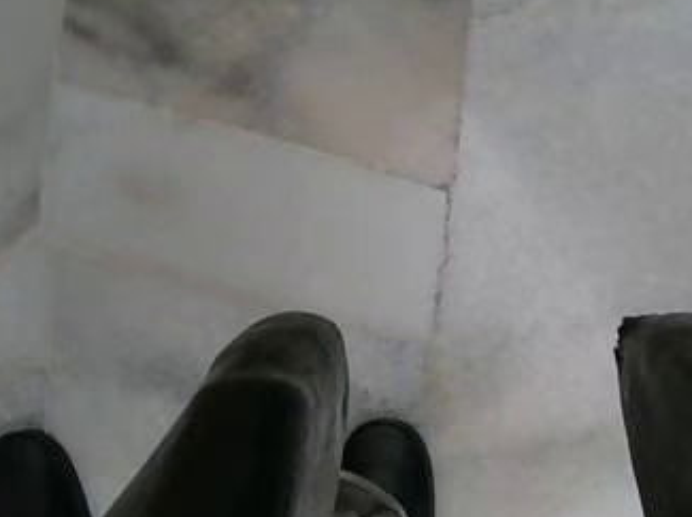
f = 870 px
farther of the spot at pixel (211,398) and the pale marble floor @ (686,56)	pale marble floor @ (686,56)
farther of the spot at pixel (601,11) and the spot at pixel (175,435)	spot at pixel (601,11)
depth of the spot at pixel (507,15) (centimeters)	64
